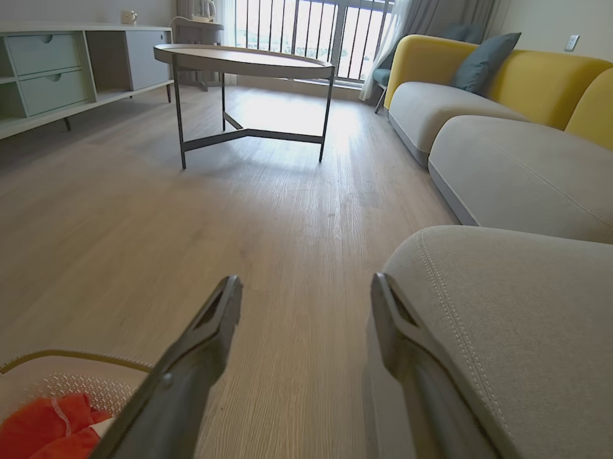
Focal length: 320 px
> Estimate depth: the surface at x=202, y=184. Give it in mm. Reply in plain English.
From where the picture was taken, the surface at x=202, y=184 is about 1351 mm away.
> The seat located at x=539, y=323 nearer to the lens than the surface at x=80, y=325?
Yep
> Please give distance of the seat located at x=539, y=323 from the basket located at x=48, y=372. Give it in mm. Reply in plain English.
The basket located at x=48, y=372 lies at a distance from the seat located at x=539, y=323 of about 626 mm.
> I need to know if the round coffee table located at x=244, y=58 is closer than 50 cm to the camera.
Nope
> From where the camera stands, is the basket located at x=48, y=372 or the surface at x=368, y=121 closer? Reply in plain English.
Comparing the basket located at x=48, y=372 with the surface at x=368, y=121, the nearer to the camera is the basket located at x=48, y=372.
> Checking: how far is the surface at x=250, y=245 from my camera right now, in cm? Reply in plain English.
From the lens, the surface at x=250, y=245 is about 101.1 cm away.
